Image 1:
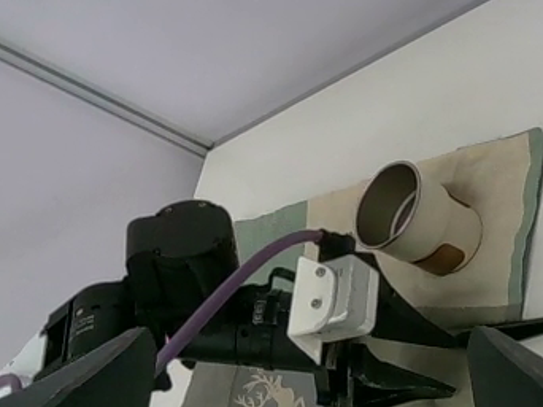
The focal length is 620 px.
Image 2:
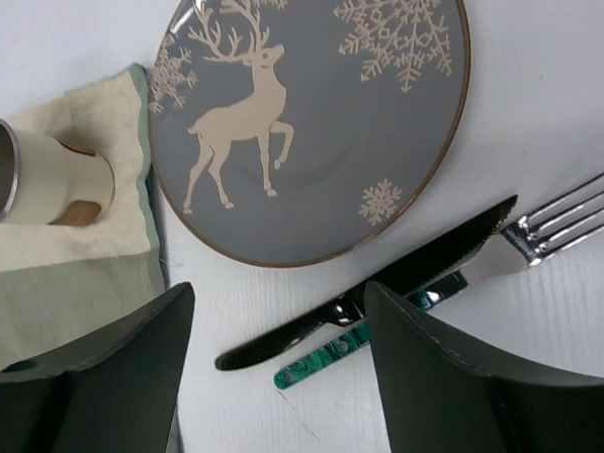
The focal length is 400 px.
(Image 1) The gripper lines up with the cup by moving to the right.
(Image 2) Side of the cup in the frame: left.
